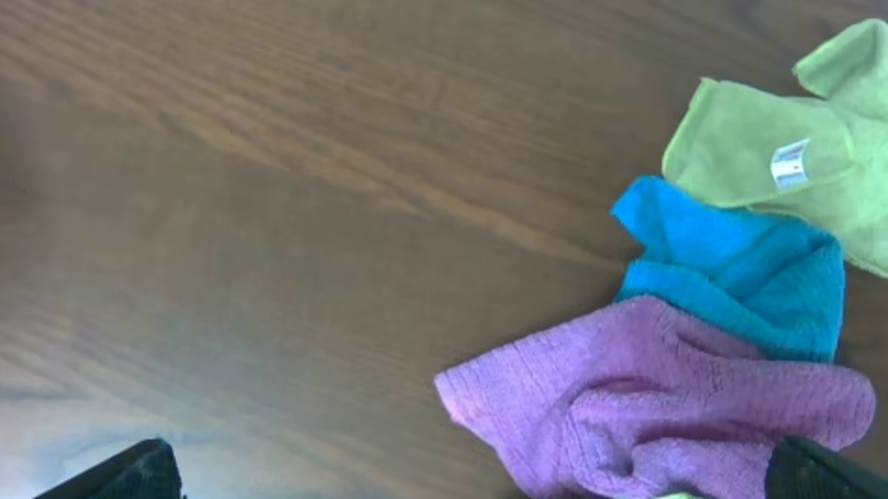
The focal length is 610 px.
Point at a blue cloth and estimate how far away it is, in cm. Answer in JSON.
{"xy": [741, 266], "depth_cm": 41.1}
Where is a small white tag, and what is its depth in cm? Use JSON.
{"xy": [787, 169], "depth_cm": 41.6}
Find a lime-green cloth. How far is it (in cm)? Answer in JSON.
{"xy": [877, 126], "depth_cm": 41.4}
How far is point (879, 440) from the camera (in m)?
0.408
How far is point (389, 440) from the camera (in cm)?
37.6
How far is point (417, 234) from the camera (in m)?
0.416
